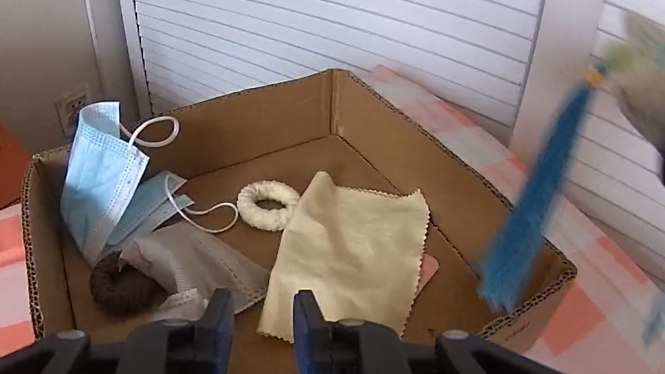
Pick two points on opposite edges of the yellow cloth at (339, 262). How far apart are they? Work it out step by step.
Actual size ≈ 8.5 cm
Edges: (279, 250), (418, 278)
Size in pixels = √((418 − 279)² + (278 − 250)²) = 142 px
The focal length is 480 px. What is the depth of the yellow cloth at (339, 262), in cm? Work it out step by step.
Distance = focal length × actual size / size in pixels = 480 × 8.5 / 142 = 28.7 cm
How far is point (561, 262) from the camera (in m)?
0.205
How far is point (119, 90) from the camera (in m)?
0.968
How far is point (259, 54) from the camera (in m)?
0.668
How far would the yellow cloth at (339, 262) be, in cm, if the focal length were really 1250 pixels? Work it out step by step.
Distance = focal length × actual size / size in pixels = 1250 × 8.5 / 142 = 74.8 cm
